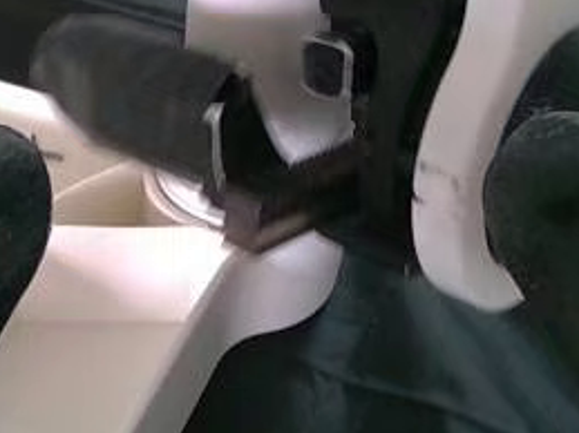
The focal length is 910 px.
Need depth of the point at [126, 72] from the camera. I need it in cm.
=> 18.5 centimetres, roughly.
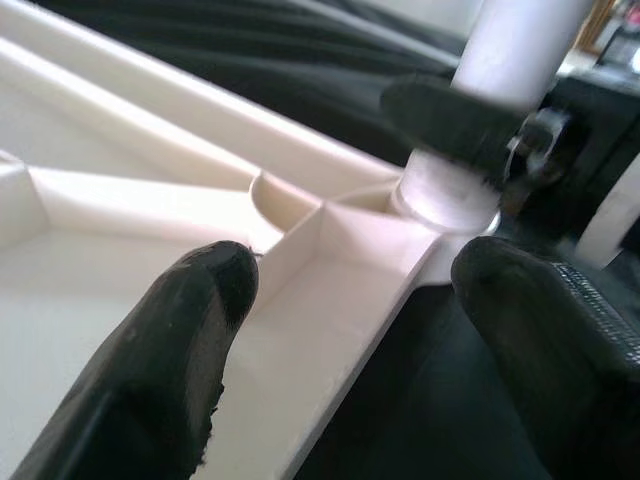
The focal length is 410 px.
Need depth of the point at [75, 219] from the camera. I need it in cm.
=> 17.6 centimetres, roughly.
